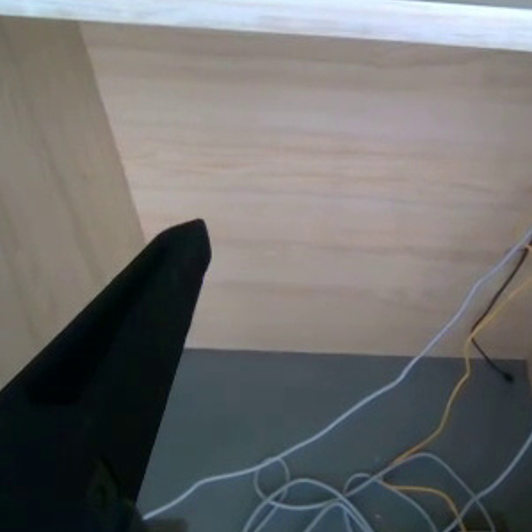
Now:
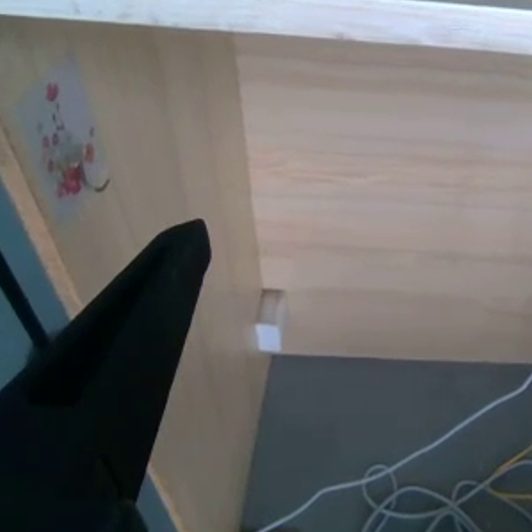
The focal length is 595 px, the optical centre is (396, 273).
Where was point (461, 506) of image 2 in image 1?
[351, 498]
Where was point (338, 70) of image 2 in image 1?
[185, 60]
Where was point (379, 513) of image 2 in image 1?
[267, 504]
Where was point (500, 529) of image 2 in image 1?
[388, 519]
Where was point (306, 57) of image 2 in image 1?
[151, 47]
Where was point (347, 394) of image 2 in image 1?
[250, 384]
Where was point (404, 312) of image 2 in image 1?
[302, 303]
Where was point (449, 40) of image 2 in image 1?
out of view
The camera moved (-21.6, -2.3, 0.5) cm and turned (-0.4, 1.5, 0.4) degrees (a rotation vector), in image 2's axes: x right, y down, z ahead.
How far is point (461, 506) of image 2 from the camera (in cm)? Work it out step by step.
Same point in image 1: (351, 498)
Lens distortion: small
Corrected for the turn = (351, 498) rotated by (0.4, -1.5, -0.4) degrees = (337, 494)
Shift in x = 337 - 461 = -124 px
Pixels from centre = 337 - 396 = -59 px
Depth = (focal length * move right - pixels from centre * move ahead) / shift = (595 * (-21.6) - (-59) * 0.5) / (-124) = (-12852 - (-29.5)) / (-124) = -12822.5 / (-124) = 103.4 cm
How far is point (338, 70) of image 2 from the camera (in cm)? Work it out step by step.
Same point in image 1: (185, 60)
Lens distortion: small
Corrected for the turn = (185, 60) rotated by (0.4, -1.5, -0.4) degrees = (165, 55)
Shift in x = 165 - 338 = -173 px
Pixels from centre = 165 - 396 = -231 px
Depth = (focal length * move right - pixels from centre * move ahead) / shift = (595 * (-21.6) - (-231) * 0.5) / (-173) = (-12852 - (-115.5)) / (-173) = -12736.5 / (-173) = 73.6 cm
